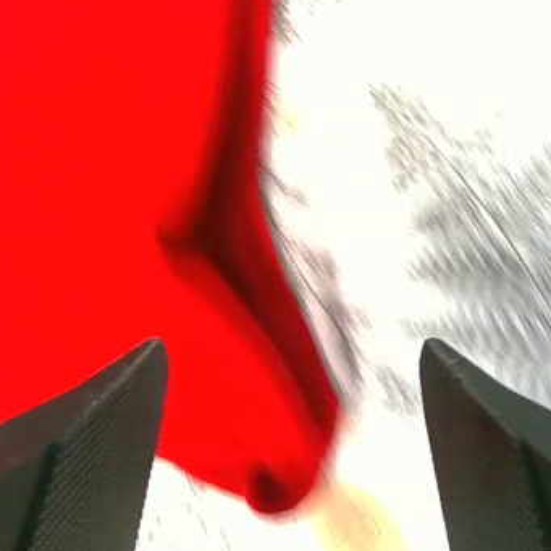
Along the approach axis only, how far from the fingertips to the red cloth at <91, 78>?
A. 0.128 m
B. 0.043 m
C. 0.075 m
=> A
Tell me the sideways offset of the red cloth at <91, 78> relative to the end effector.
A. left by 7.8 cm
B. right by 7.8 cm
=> A
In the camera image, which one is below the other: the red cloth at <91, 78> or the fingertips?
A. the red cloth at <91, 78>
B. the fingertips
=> B
